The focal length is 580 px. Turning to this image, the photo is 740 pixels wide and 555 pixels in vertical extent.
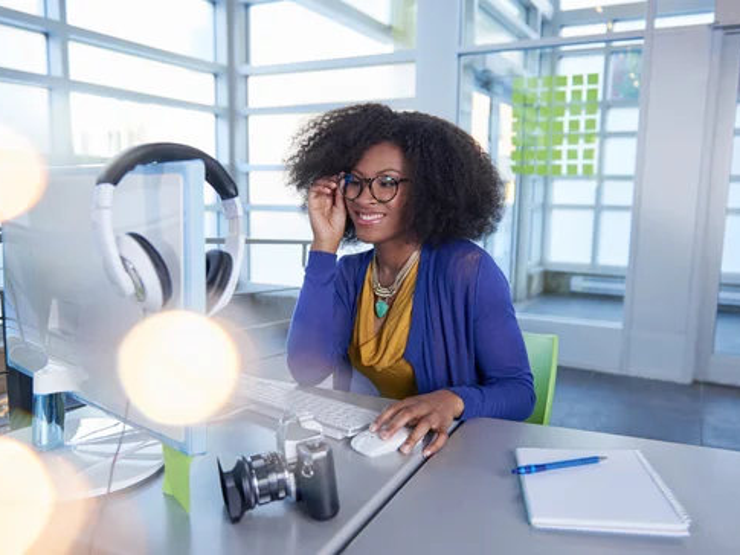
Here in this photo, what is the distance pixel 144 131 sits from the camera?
5.19 meters

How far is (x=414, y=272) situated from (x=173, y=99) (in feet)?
15.5

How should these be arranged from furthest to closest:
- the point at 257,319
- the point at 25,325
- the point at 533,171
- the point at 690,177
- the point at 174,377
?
the point at 257,319
the point at 533,171
the point at 690,177
the point at 25,325
the point at 174,377

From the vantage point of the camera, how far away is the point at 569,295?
516 cm

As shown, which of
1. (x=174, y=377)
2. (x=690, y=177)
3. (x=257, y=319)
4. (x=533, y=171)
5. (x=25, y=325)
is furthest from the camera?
(x=257, y=319)

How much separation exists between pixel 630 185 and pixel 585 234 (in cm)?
91

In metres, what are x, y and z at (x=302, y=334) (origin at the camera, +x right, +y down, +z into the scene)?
(-0.17, 0.15, 1.49)

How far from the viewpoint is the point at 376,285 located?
1.59 meters

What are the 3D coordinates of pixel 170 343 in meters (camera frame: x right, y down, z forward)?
(-0.22, 0.07, 0.66)

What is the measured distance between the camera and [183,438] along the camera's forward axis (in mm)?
666

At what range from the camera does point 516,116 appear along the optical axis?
14.2 feet

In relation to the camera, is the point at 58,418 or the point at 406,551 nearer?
the point at 406,551

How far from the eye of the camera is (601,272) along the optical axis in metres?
4.76

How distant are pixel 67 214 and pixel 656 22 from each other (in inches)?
156

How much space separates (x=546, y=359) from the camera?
56.9 inches

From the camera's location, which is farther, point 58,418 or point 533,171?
point 533,171

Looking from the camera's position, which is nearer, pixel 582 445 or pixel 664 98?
pixel 582 445

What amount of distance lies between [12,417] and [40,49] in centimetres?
386

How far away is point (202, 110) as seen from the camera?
586 cm

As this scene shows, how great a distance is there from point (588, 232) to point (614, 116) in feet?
3.67

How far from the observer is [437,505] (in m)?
0.80

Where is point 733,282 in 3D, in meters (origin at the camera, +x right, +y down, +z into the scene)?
(2.36, 0.03, 3.70)

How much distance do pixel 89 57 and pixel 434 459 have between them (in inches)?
190
